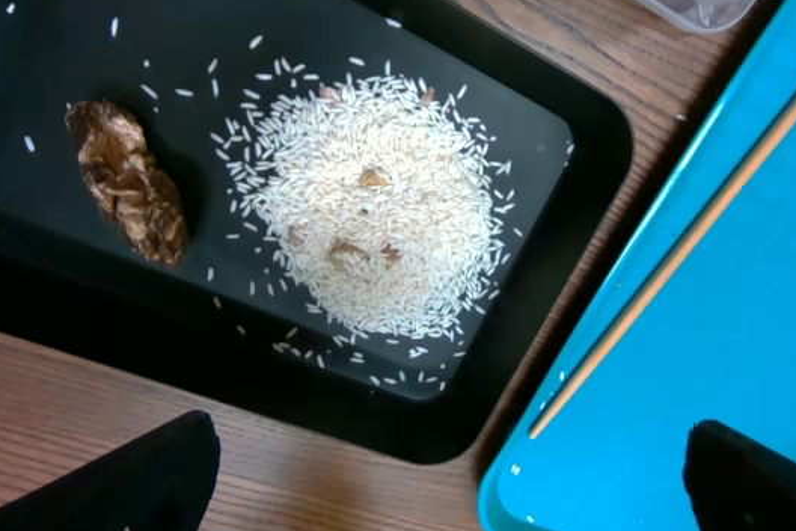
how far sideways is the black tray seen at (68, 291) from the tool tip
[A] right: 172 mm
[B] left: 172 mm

B

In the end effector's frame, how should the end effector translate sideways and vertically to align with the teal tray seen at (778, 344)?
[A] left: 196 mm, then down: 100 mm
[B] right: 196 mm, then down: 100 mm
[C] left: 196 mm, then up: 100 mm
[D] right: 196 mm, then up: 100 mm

B

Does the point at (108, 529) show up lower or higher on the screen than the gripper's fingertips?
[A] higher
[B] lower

B

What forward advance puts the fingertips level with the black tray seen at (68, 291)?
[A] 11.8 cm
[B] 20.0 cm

A

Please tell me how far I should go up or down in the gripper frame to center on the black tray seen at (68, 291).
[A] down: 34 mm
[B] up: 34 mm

A

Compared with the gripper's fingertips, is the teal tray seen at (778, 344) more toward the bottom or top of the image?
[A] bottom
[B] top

B

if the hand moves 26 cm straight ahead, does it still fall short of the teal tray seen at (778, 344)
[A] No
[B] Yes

A

